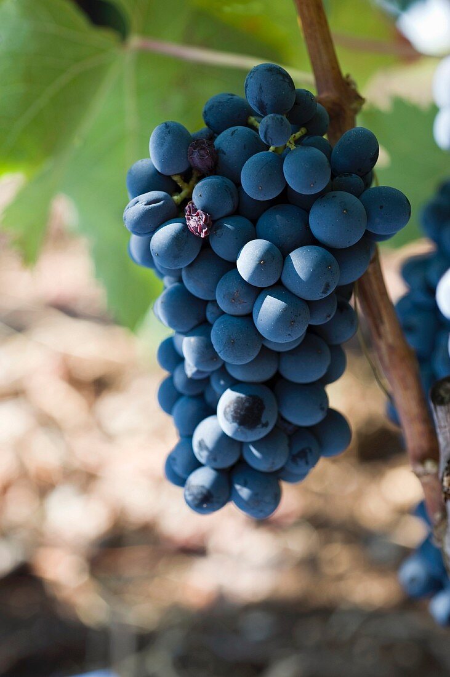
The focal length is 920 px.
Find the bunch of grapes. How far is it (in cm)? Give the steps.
Position in the image: (256, 284)
Endpoints: (242, 507), (269, 63)
Span in pixels = √((269 - 242)² + (507 - 63)²) = 445 px
True span ≈ 11.6 cm
Depth = focal length × true span / span in pixels = 920 × 11.6 / 445 = 24.0 cm
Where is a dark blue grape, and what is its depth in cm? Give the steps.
Position in the image: (247, 412)
Endpoints: (220, 425), (274, 397)
Span in pixels = √((274 - 220)² + (425 - 397)²) = 61 px
True span ≈ 1.7 cm
Depth = focal length × true span / span in pixels = 920 × 1.7 / 61 = 25.6 cm
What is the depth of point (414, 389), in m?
0.271
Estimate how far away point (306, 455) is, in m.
0.265
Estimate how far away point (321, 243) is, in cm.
23.3
